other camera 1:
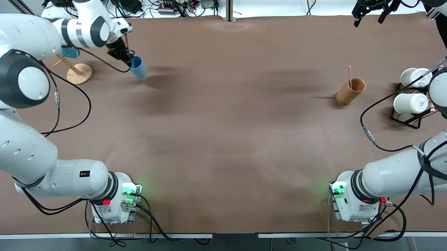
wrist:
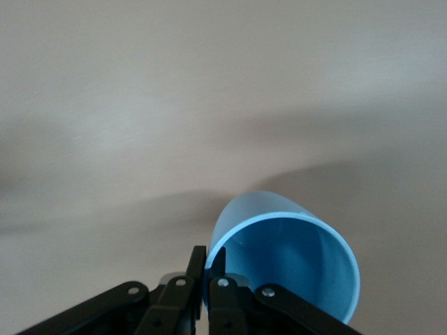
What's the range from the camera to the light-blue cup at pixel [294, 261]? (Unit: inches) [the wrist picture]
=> around 8.2 inches
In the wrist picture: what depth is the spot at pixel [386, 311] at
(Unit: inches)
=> around 12.4 inches
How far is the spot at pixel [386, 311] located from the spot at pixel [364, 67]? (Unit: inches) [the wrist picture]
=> around 10.9 inches
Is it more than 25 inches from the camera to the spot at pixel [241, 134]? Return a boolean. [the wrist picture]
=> false
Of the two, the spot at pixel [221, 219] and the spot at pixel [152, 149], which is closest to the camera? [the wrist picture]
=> the spot at pixel [221, 219]
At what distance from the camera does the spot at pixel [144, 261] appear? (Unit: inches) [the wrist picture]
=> around 11.8 inches
